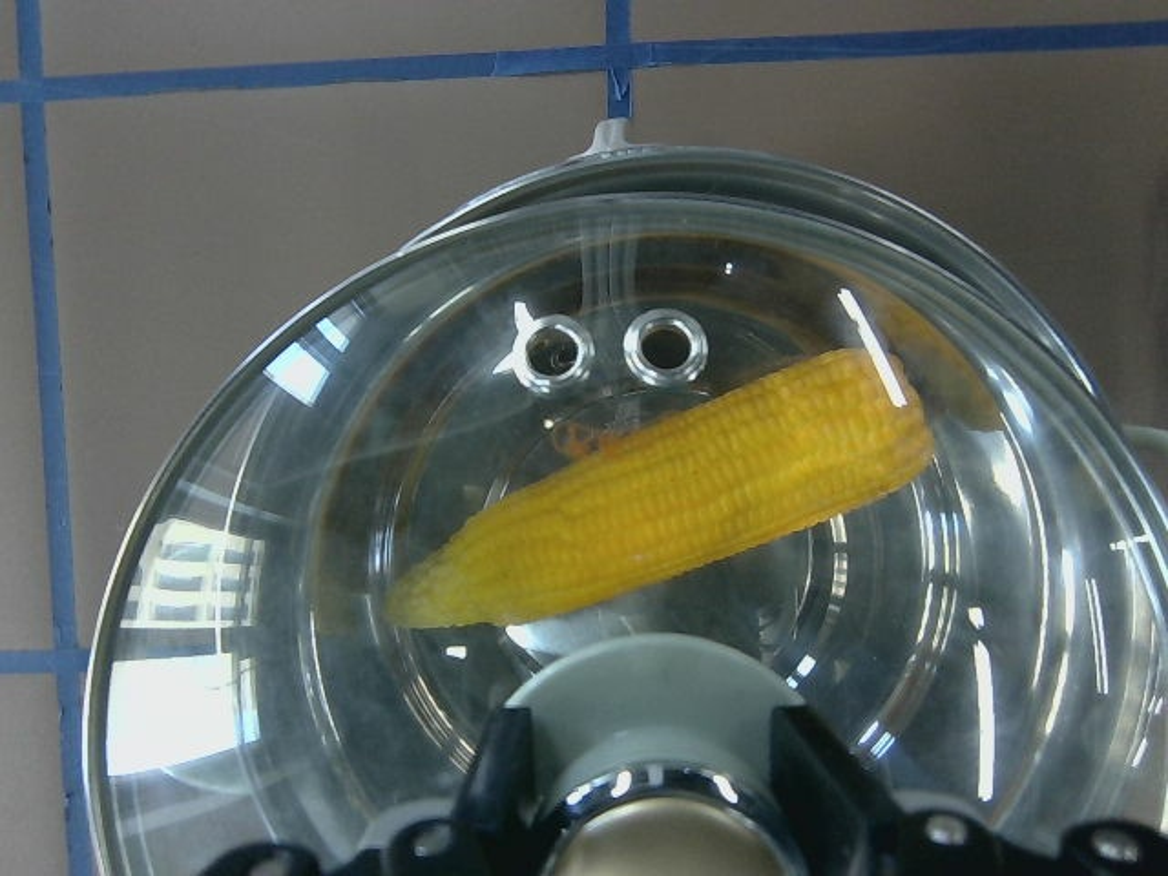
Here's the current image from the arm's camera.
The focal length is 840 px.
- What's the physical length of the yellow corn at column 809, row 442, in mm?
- About 171 mm
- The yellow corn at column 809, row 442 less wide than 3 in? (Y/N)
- Y
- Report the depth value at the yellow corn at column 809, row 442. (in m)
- About 0.249 m
